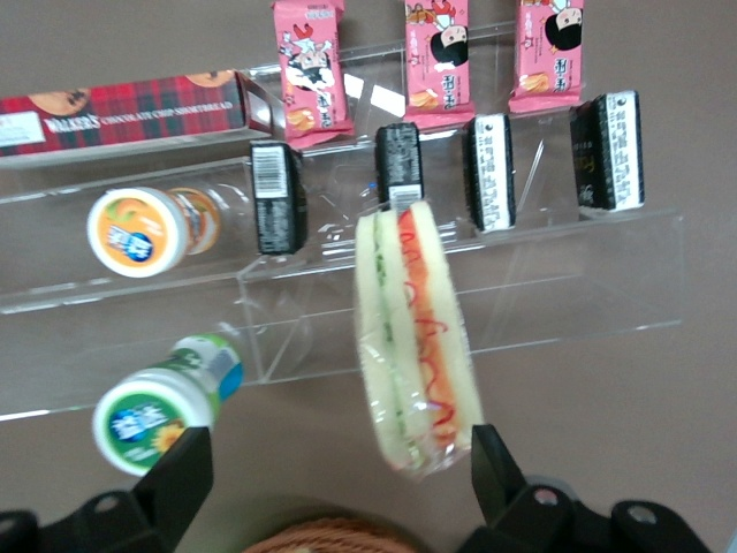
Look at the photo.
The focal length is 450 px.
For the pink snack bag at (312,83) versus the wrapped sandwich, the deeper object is the pink snack bag.
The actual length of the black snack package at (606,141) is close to 73 millimeters.
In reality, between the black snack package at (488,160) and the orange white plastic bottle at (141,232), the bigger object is the orange white plastic bottle.
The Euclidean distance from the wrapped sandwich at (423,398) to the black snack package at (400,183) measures 141 millimeters.
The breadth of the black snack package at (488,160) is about 31 millimeters.
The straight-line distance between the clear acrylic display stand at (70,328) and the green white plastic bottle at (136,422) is 127 millimeters.
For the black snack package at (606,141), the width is 43 millimeters.
